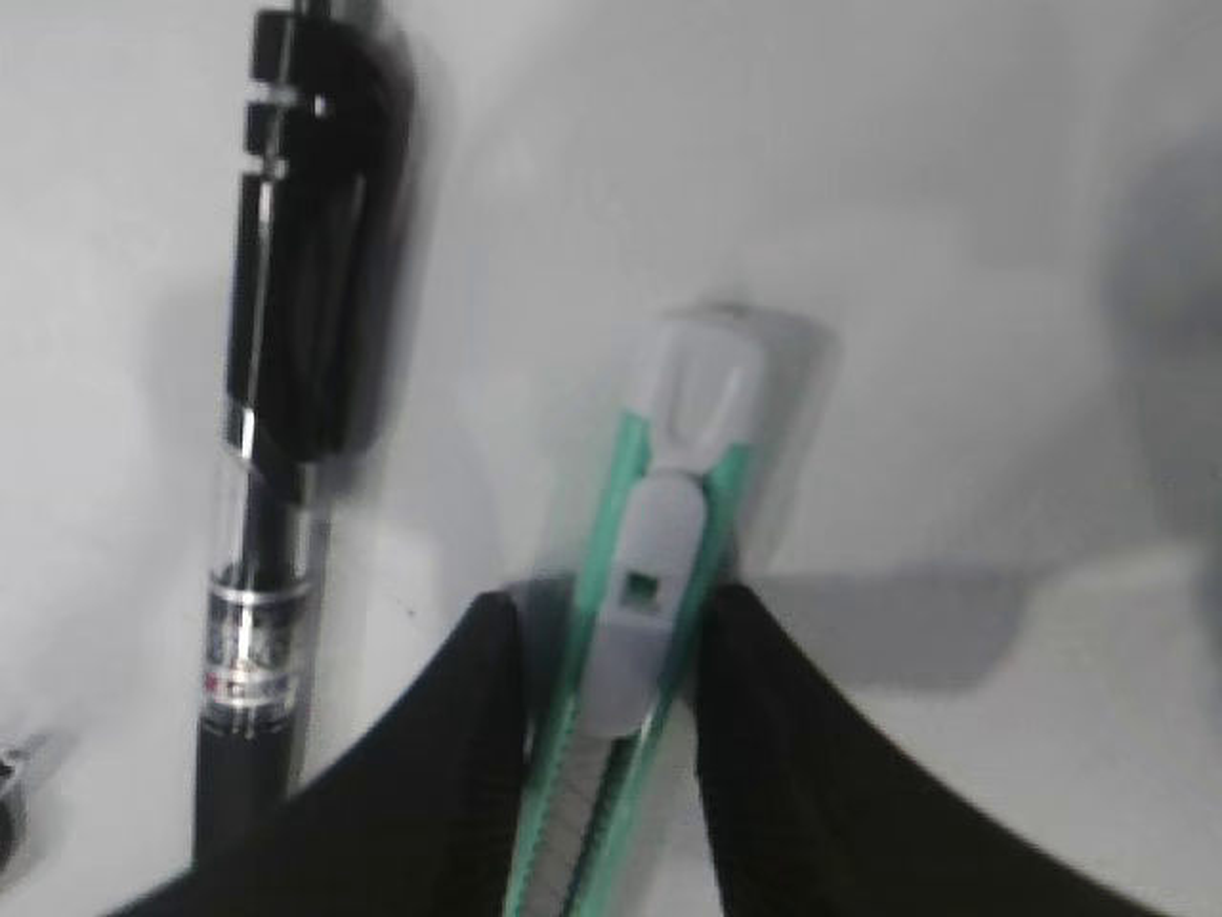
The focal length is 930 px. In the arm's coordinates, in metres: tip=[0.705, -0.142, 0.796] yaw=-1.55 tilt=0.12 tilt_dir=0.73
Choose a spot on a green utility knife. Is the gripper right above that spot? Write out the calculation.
Green utility knife: at (640, 652)
Going straight down, the gripper lands at: (606, 619)
Gap right in the picture ≈ 0.005 m
Gap up in the picture ≈ 0.005 m (measured parallel to the ground, though from here the point appears below the landing spot)
Picture right, in the arm's axes = (cos(yaw), sin(yaw)) = (cos(-1.55), sin(-1.55)) = (0.021, -1.000)
Picture up, in the arm's axes = (-sin(yaw), cos(yaw)) = (1.000, 0.021)
Move = gap right · picture right + gap up · picture up = 0.005 · (0.021, -1.000) + 0.005 · (1.000, 0.021) = (0.005, -0.005) m
Goal = tip + move = (0.705, -0.142) + (0.005, -0.005) = (0.710, -0.147) m
Length of the move = √(0.005² + (-0.005)²) = 0.007 m
Lined up (within 0.02 m)? 0.007 < 0.02, so yes
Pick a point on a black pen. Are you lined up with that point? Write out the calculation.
Black pen: at (287, 438)
Going straight down, the gripper lands at: (606, 619)
Gap right in the picture ≈ -0.035 m
Gap up in the picture ≈ 0.027 m
Picture right, in the arm's axes = (cos(yaw), sin(yaw)) = (cos(-1.55), sin(-1.55)) = (0.021, -1.000)
Picture up, in the arm's axes = (-sin(yaw), cos(yaw)) = (1.000, 0.021)
Move = gap right · picture right + gap up · picture up = -0.035 · (0.021, -1.000) + 0.027 · (1.000, 0.021) = (0.026, 0.036) m
Goal = tip + move = (0.705, -0.142) + (0.026, 0.036) = (0.731, -0.106) m
Length of the move = √(0.026² + 0.036²) = 0.044 m
Lined up (within 0.02 m)? 0.044 ≥ 0.02, so no
